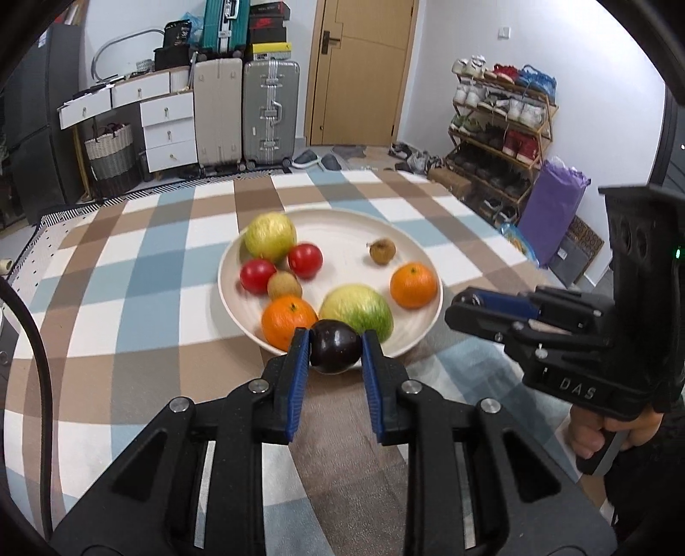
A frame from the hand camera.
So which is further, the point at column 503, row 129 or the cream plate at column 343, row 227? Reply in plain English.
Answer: Of the point at column 503, row 129 and the cream plate at column 343, row 227, the one with the larger depth is the point at column 503, row 129.
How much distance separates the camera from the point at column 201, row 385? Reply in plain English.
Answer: The range from the camera to the point at column 201, row 385 is 175 mm.
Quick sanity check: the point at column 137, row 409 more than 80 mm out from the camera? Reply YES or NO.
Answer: YES
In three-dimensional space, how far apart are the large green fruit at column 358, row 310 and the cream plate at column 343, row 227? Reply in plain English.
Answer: Measured point to point, the large green fruit at column 358, row 310 and the cream plate at column 343, row 227 are 161 mm apart.
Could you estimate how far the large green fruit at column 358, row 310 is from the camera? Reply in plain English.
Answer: The large green fruit at column 358, row 310 has a depth from the camera of 184 mm.
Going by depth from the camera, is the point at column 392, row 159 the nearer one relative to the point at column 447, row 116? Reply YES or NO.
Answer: NO
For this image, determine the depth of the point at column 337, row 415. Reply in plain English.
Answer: The distance from the camera to the point at column 337, row 415 is 174 mm.
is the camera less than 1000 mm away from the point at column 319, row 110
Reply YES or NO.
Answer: NO
